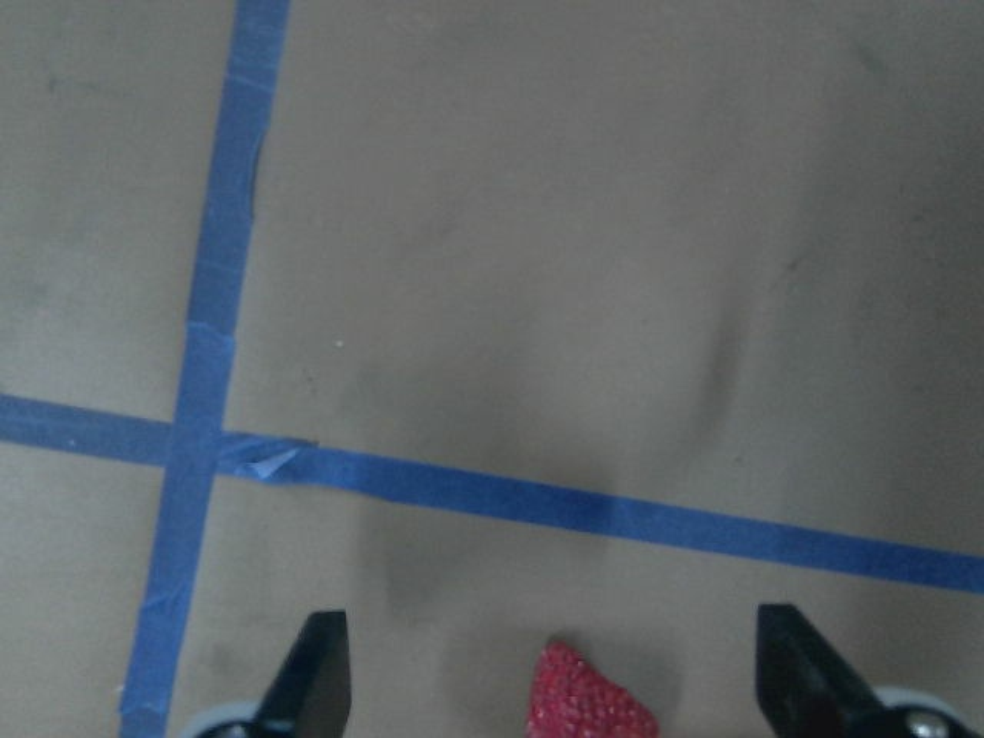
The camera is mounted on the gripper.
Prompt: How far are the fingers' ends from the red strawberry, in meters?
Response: approximately 0.016 meters

